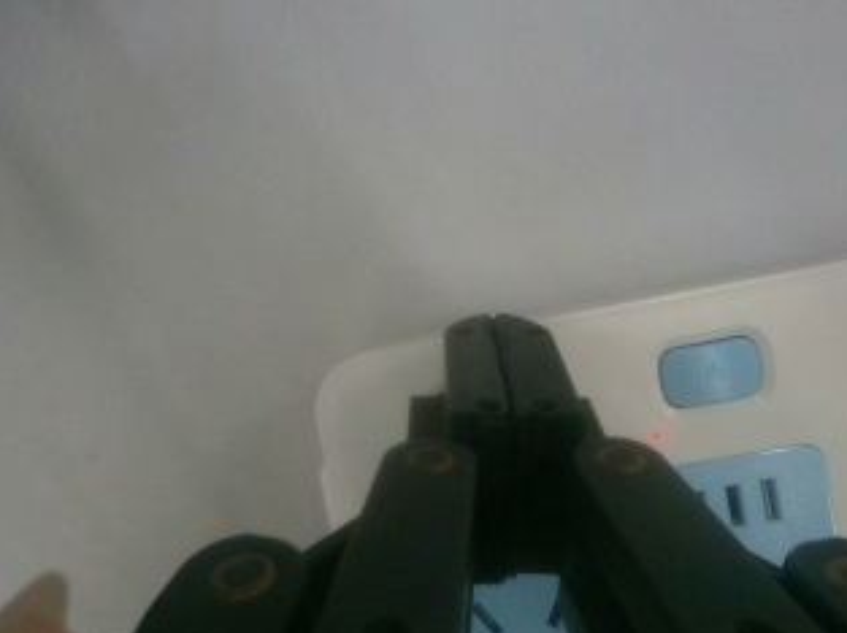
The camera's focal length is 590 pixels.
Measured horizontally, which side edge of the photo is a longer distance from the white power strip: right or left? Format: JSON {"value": "left"}
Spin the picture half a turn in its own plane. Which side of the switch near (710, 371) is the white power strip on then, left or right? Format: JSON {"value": "left"}
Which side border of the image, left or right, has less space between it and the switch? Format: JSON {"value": "right"}
